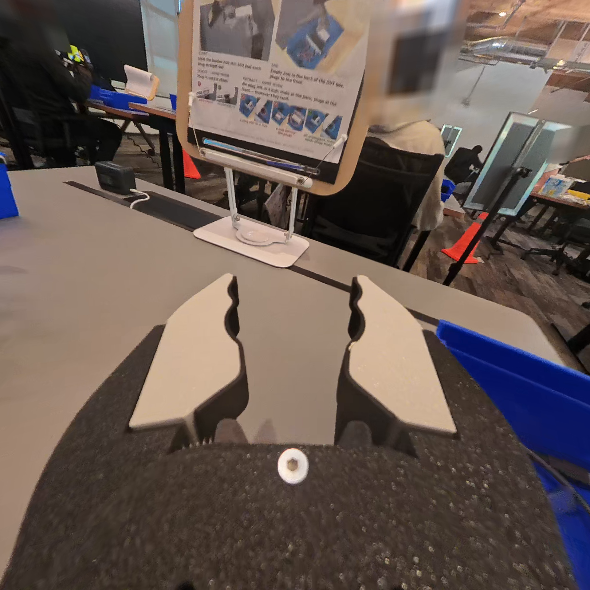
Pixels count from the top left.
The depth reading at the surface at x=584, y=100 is 177 inches.
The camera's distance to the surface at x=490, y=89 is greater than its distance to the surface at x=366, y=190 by 148 inches.
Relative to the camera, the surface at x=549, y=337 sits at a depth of 74 inches.
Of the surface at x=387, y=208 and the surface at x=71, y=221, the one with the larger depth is the surface at x=387, y=208.
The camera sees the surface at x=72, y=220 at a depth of 19 inches.
